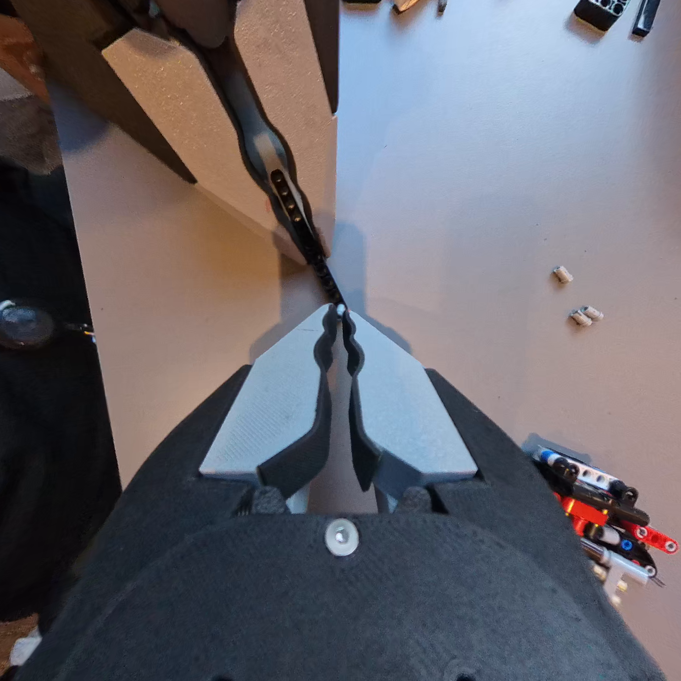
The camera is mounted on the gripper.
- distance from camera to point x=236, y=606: 42 millimetres
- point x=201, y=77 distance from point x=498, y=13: 181 millimetres
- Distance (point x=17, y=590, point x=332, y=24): 370 millimetres
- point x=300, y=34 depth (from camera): 94 millimetres
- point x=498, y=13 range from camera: 163 millimetres
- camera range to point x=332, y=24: 94 millimetres
